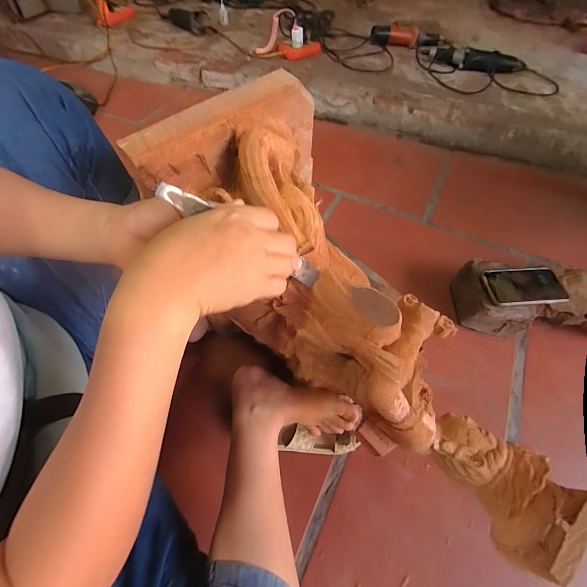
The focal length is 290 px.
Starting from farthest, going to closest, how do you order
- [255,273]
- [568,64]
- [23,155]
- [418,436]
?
[568,64] → [23,155] → [418,436] → [255,273]

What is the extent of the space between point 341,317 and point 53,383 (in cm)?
30.0

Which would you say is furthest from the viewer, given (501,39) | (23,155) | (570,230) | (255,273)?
(501,39)

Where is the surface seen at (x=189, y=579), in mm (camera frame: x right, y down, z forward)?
(-102, 281, 286)

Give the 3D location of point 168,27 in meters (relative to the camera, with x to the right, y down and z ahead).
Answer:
(-0.565, -1.201, 1.314)

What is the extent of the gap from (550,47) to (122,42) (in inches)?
77.33

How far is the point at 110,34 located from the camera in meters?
1.222

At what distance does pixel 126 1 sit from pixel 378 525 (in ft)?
7.597

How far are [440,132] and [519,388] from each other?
80.4 cm

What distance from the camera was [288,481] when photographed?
1.563ft

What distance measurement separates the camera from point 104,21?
1.236 metres

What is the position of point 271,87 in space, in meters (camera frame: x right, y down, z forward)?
(-0.023, -0.221, 0.312)

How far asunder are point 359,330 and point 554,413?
52.4cm

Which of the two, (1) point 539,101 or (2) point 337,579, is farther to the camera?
(1) point 539,101

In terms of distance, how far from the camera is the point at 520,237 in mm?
785

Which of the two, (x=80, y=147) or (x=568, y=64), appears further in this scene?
(x=568, y=64)

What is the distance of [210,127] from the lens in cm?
28.5

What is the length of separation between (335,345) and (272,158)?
0.212 meters

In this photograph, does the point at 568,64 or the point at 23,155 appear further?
the point at 568,64

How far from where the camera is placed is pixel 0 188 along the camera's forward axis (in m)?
0.254

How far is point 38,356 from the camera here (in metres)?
0.296

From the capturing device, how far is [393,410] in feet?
0.931

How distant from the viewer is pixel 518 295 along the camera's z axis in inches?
21.08
